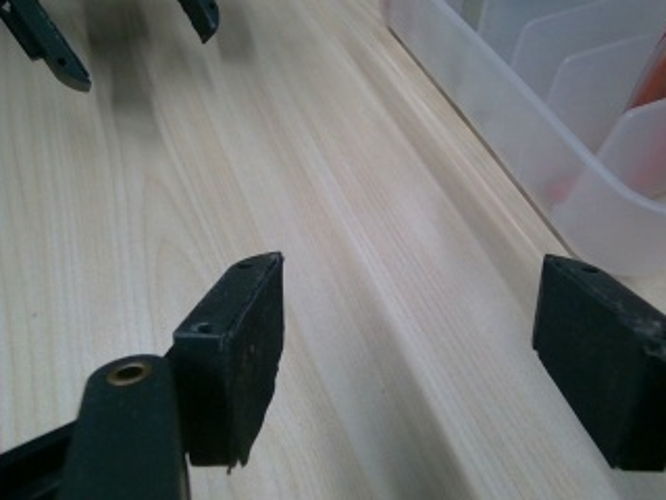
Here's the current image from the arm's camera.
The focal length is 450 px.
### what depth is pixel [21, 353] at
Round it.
about 18 centimeters

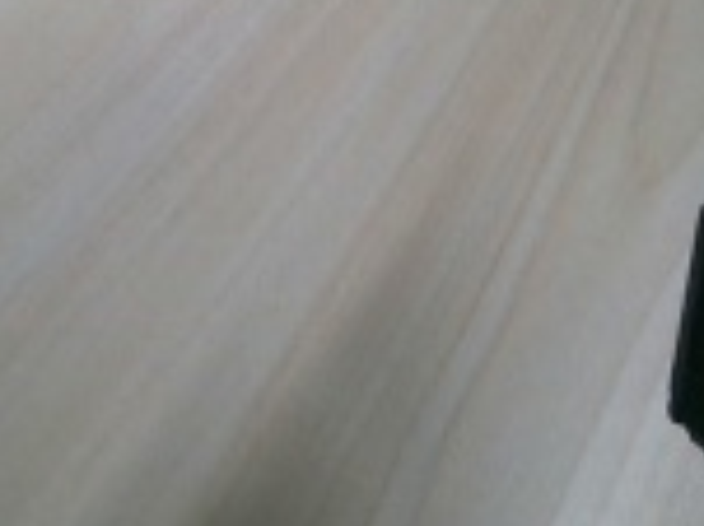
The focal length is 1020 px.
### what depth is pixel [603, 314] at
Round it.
about 17 centimeters

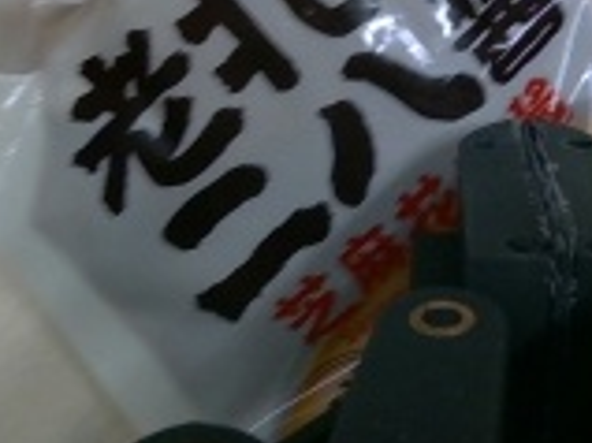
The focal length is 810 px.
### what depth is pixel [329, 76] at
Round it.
about 9 centimeters

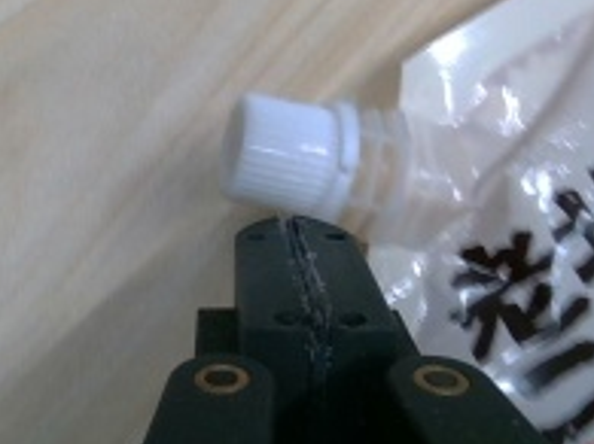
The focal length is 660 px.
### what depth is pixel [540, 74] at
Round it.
about 14 centimeters

